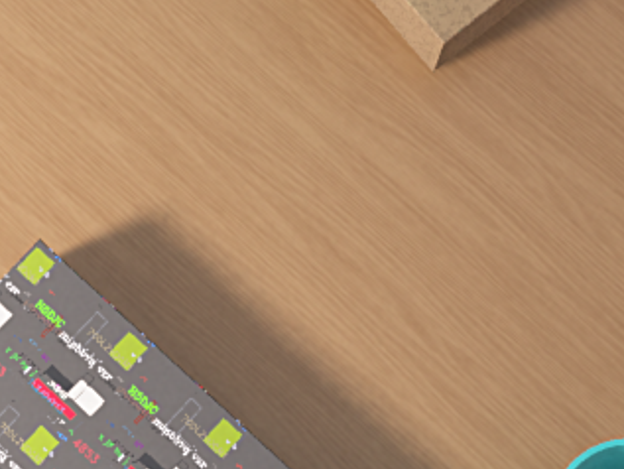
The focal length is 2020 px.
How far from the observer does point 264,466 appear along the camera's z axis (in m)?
1.066

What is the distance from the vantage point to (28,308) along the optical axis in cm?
107.7

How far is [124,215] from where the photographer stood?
1.148 m

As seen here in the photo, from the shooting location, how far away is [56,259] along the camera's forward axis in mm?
1084

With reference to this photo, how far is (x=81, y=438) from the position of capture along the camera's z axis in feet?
3.489

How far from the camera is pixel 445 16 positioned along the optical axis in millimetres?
1129
